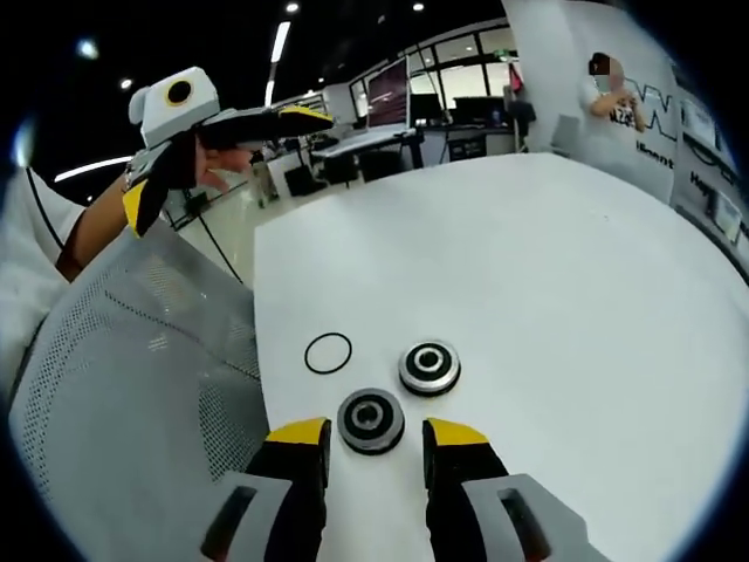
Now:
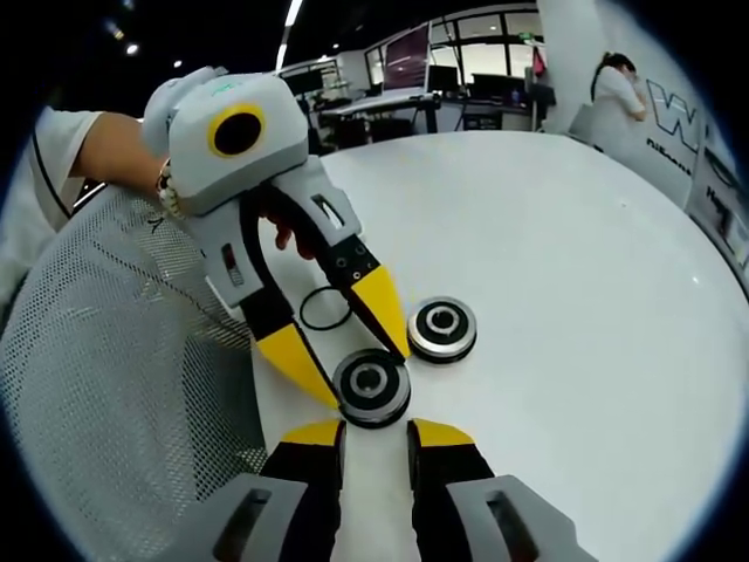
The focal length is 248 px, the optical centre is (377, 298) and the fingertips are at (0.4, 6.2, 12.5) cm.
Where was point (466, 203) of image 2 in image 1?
[450, 240]
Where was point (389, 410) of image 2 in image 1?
[387, 438]
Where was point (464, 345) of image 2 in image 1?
[449, 379]
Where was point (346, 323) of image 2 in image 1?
[346, 366]
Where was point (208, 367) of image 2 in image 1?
[222, 409]
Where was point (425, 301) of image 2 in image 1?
[413, 343]
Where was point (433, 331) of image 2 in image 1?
[421, 370]
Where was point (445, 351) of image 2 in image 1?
[433, 386]
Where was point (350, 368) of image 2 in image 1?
[351, 406]
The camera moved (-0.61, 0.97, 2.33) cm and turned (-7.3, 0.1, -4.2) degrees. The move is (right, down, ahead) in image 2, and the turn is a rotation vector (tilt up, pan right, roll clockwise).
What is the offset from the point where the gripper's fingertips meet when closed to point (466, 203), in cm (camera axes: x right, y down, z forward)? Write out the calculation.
In image 1: (450, 240)
Lens distortion: small
Without the rotation = (450, 240) rotated by (7.3, -0.1, 4.2) degrees = (458, 211)
Parallax in x = 458 - 466 = -8 px, too small to triangulate
Depth: about 26.3 cm
Right of the camera: about 10.4 cm
Down from the camera: about -11.3 cm
From the fingertips = (right, down, depth) - fingertips = (10.4, -11.3, 26.3) - (0.4, 6.2, 12.5) = (10.0, -17.5, 13.8) cm
If I closed now, would that point be between the fingertips? no
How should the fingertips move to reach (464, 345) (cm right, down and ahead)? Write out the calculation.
In image 1: (449, 379)
Lens distortion: small
Without the rotation = (449, 379) rotated by (7.3, -0.1, 4.2) degrees = (441, 350)
Parallax in x = 441 - 464 = -23 px
Pixels from centre = 441 - 377 = 64 px
Depth = (focal length * move right - pixels from centre * move ahead) / parallax = (248 * (-0.61) - 64 * 2.33) / (-23) = (-151.28 - 149.12) / (-23) = -300.4 / (-23) = 13.1 cm
Right of the camera: about 4.8 cm
Down from the camera: about 2.6 cm
From the fingertips = (right, down, depth) - fingertips = (4.8, 2.6, 13.1) - (0.4, 6.2, 12.5) = (4.4, -3.6, 0.6) cm
If I closed now, would that point be between the fingertips? no
